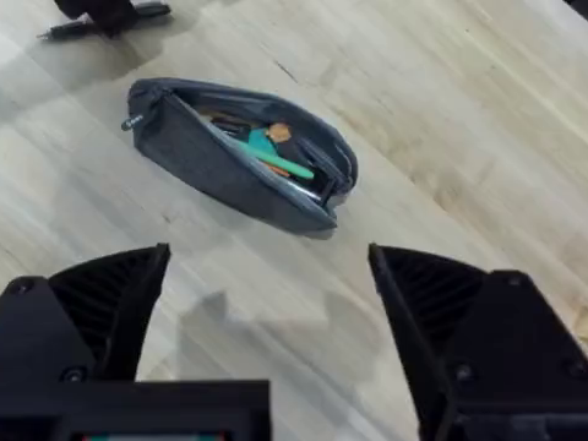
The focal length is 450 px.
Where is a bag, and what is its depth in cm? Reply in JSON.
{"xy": [202, 124], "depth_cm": 39.3}
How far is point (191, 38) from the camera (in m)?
0.504
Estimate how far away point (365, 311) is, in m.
0.473
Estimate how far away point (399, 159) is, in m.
0.504
